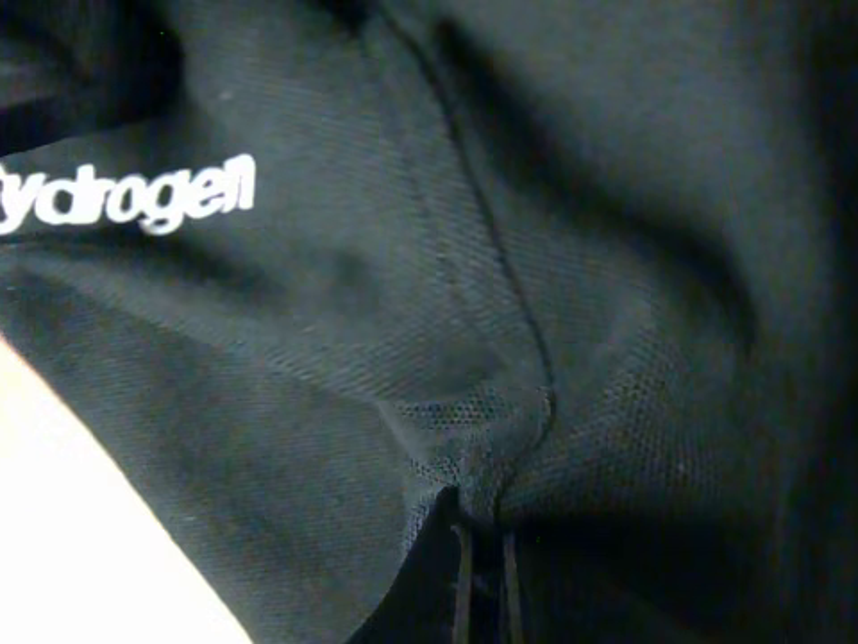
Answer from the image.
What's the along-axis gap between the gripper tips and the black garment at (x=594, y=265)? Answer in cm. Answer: 1.3 cm
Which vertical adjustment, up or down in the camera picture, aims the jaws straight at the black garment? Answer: up
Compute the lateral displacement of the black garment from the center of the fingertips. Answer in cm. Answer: right: 1.6 cm
